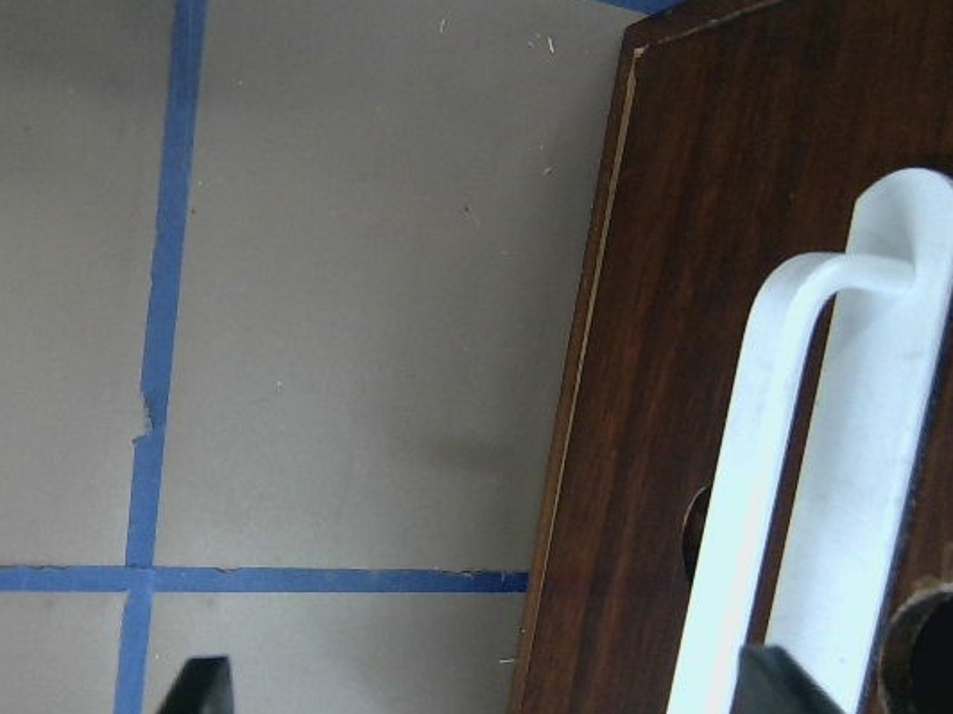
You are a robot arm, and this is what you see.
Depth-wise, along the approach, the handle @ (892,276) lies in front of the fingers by 3 centimetres.
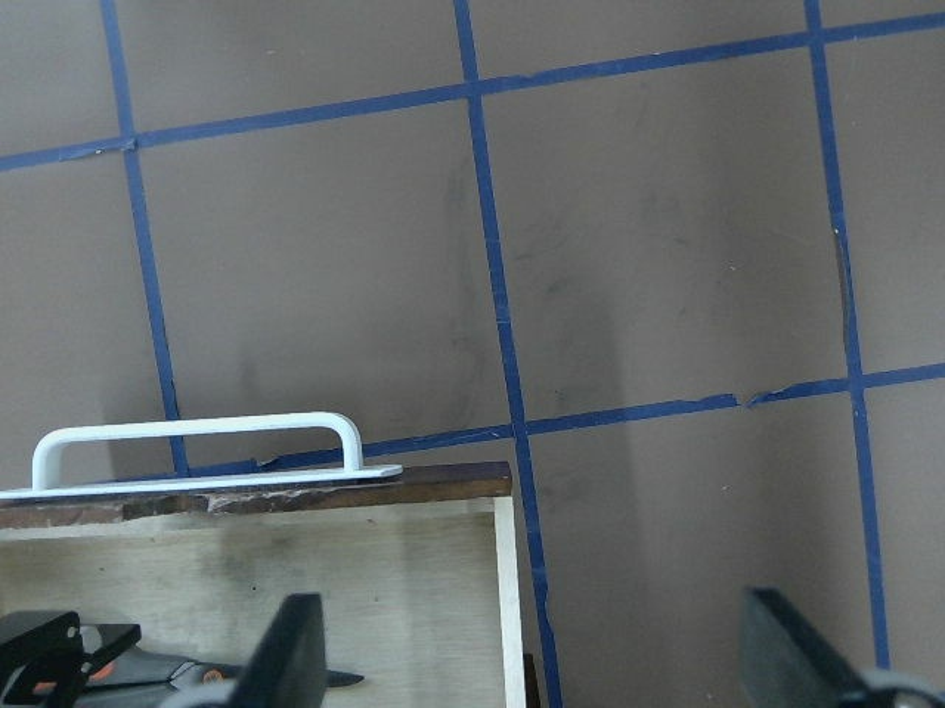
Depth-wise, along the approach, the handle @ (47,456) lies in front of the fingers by 19 centimetres.
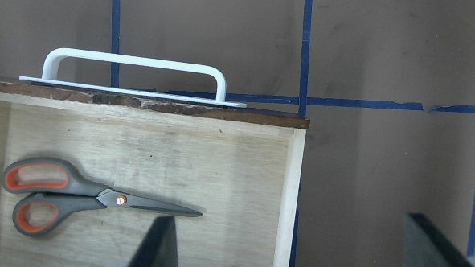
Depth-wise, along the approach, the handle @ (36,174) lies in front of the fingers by 21 centimetres.
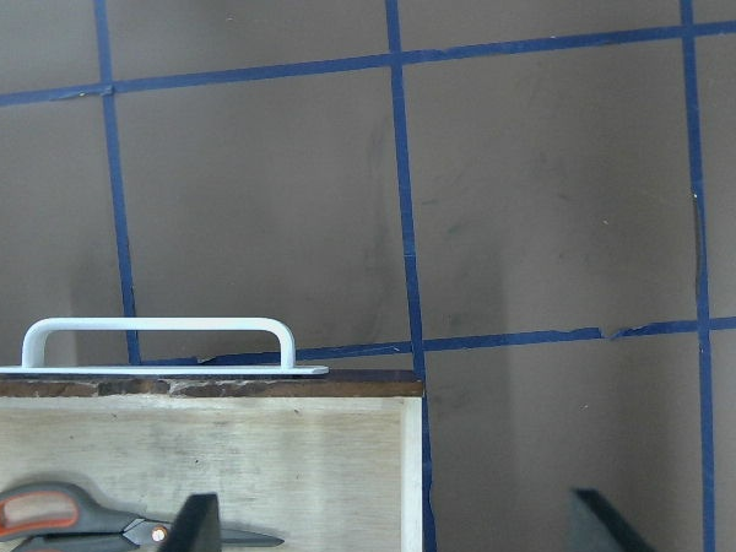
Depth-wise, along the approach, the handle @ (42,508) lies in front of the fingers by 21 centimetres.
